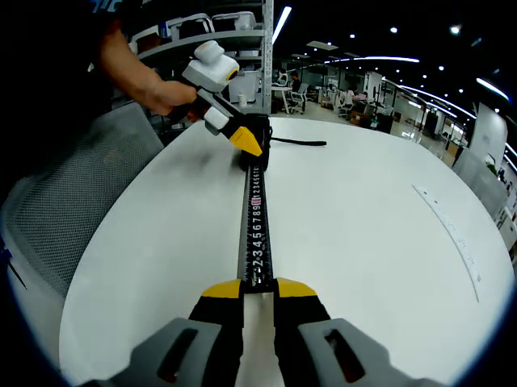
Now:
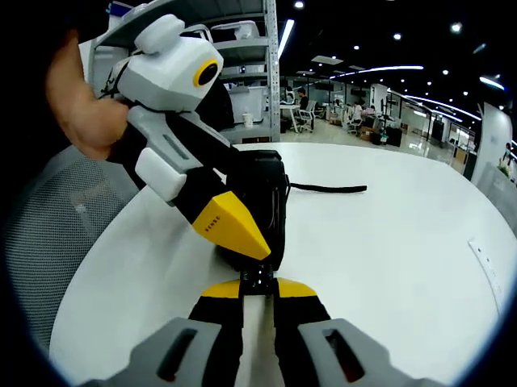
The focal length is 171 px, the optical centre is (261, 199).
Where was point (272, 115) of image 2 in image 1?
[264, 96]
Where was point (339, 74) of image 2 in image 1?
[334, 59]
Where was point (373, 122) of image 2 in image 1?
[364, 107]
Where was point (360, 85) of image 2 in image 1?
[355, 72]
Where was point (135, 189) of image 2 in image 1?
[161, 145]
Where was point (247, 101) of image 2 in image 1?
[242, 83]
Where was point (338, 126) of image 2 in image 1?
[329, 110]
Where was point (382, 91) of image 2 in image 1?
[376, 79]
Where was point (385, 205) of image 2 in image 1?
[339, 154]
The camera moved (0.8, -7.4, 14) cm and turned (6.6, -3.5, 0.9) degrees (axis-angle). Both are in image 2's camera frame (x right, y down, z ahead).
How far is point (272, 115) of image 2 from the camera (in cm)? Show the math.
Same point in image 1: (264, 96)
Lens distortion: too large to triangulate
Estimated depth ≈ 85.3 cm
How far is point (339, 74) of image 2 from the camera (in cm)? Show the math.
Same point in image 1: (334, 59)
Lens distortion: too large to triangulate
Estimated depth ≈ 444.2 cm
